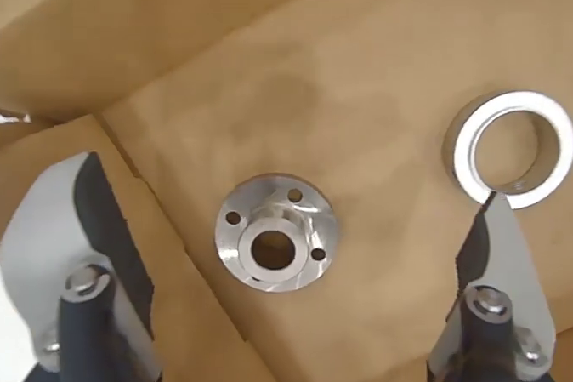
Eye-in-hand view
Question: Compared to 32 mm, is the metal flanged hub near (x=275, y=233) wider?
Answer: yep

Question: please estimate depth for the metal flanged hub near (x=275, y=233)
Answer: Close to 18.5 cm.

